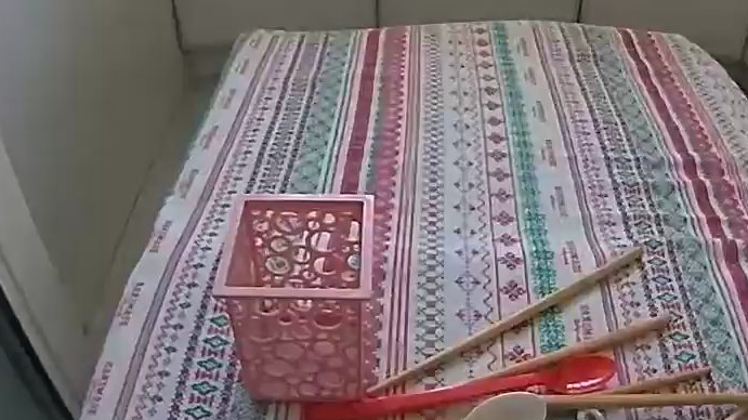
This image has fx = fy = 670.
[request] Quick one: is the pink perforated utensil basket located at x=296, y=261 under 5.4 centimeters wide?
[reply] No.
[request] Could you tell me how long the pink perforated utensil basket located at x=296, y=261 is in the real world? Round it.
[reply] Roughly 12 centimeters.
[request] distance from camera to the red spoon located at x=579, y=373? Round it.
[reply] Roughly 39 centimeters.
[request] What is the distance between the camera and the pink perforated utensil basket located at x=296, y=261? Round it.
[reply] Roughly 40 centimeters.
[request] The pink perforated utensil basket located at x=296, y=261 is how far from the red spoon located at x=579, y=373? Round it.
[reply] Roughly 19 centimeters.
